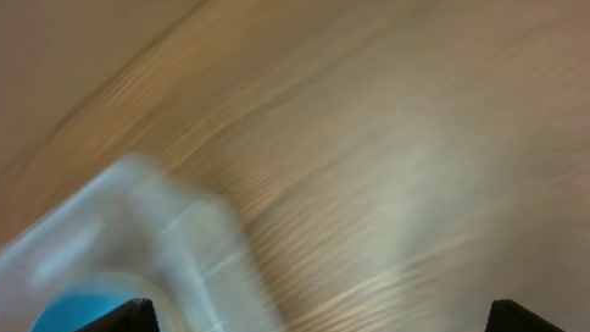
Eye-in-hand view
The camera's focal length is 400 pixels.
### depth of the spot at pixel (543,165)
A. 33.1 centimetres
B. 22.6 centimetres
A

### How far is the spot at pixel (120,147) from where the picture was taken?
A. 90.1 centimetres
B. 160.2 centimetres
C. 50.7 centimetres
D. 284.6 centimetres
C

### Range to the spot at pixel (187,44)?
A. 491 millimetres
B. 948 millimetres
A

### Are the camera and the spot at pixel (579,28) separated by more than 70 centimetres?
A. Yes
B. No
B

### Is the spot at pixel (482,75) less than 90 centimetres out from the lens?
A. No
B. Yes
B

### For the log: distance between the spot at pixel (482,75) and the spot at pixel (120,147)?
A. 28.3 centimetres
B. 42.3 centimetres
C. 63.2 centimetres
B

